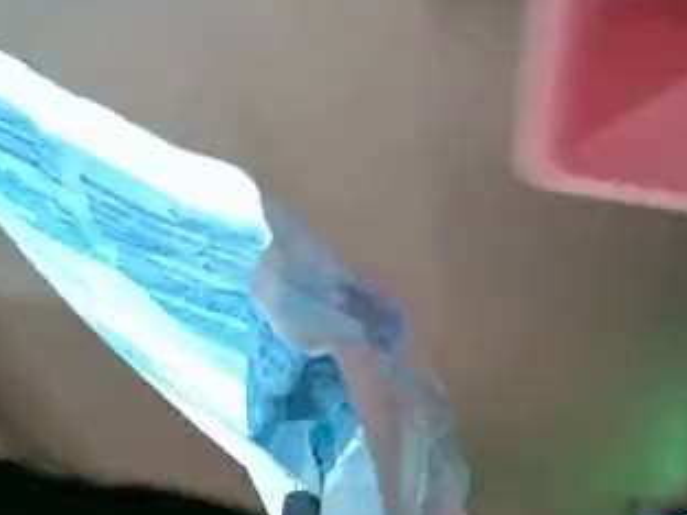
Which is at less depth: the pink box at (644,194) or pixel (131,245)?
A) the pink box at (644,194) B) pixel (131,245)
Answer: B
What's the distance to the wrapped new mask at (117,205) from the camera position?
A) 70.4 cm B) 33.1 cm C) 15.5 cm D) 149.8 cm
Answer: C
closest to cam between pixel (412,423) and pixel (454,221)?
A) pixel (412,423) B) pixel (454,221)
Answer: A
Let me know the depth of pixel (633,331).
A) 9.7 cm B) 21.2 cm C) 4.4 cm D) 46.7 cm
Answer: D
